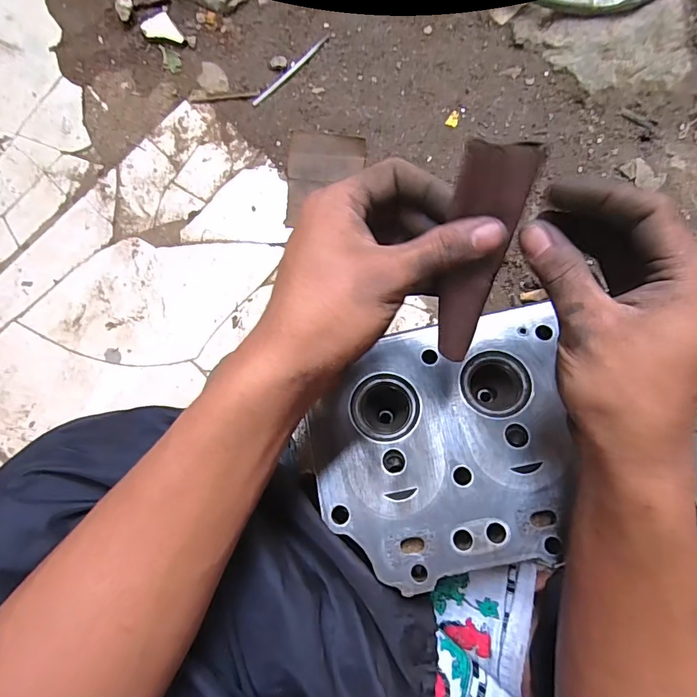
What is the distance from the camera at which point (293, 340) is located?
202 millimetres

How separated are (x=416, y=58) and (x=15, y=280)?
0.464 metres

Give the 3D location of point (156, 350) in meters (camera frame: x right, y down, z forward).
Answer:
(-0.193, 0.002, 0.455)

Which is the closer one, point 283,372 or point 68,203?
point 283,372

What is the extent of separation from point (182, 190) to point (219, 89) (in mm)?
110

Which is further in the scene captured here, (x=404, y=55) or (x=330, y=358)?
(x=404, y=55)

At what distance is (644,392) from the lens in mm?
198

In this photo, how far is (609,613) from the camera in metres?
0.234

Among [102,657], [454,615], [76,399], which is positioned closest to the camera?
[102,657]

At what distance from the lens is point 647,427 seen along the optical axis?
20.0 centimetres

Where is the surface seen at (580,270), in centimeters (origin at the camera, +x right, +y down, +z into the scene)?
(11.4, -3.8, 22.2)

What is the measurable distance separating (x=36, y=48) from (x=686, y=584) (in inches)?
26.48

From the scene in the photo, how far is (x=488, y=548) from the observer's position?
29.2cm

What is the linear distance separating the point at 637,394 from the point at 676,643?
0.126 m

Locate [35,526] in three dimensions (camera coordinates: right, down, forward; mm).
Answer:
(-162, 92, 235)

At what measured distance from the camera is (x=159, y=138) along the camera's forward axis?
0.462 metres

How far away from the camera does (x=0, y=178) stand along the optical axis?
45.4cm

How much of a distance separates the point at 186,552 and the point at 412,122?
0.436m

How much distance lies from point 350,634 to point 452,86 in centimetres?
50.0

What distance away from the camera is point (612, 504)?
8.66 inches

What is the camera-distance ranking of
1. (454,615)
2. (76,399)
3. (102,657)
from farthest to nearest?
(76,399) > (454,615) > (102,657)

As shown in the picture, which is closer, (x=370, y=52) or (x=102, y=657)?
(x=102, y=657)

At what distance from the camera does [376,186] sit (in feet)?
0.752
